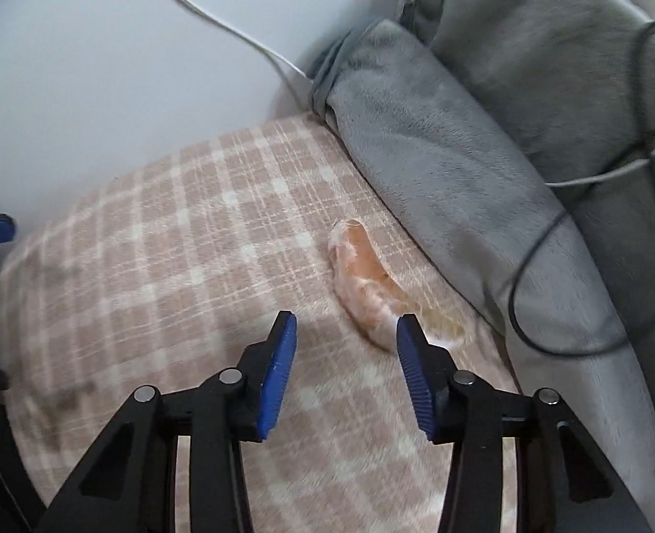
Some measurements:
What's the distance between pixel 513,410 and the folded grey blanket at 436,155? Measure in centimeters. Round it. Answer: Looks like 16 cm.
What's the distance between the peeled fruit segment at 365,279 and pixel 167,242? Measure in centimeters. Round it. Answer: Looks like 14 cm.
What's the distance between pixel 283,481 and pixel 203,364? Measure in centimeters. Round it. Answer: Looks like 8 cm.
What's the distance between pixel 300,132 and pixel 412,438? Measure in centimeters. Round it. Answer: Looks like 25 cm.
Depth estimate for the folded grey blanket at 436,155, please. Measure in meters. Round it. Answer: That's 0.18 m.
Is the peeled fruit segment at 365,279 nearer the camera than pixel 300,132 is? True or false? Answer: True.
